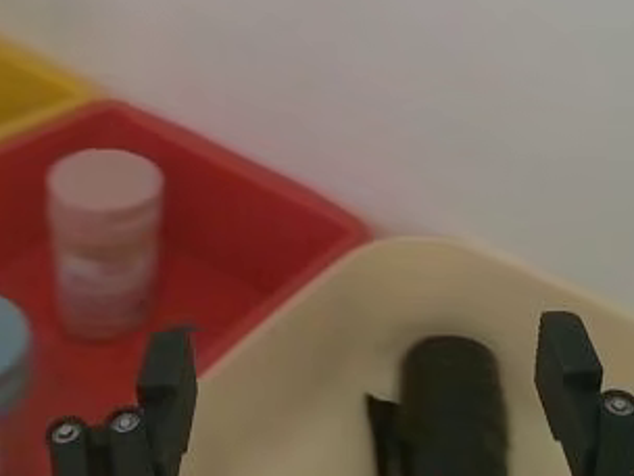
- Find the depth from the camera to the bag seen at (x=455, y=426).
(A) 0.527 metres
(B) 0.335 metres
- (B)
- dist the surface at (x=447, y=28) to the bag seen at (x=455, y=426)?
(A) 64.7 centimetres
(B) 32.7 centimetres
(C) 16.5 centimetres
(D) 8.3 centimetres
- (C)
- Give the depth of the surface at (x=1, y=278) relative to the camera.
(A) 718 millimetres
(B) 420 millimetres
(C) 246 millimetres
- (B)
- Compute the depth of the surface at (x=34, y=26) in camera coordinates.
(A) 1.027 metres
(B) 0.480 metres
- (B)
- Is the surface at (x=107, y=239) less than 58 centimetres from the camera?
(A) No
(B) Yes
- (B)
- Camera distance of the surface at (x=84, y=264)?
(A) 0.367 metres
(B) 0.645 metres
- (A)
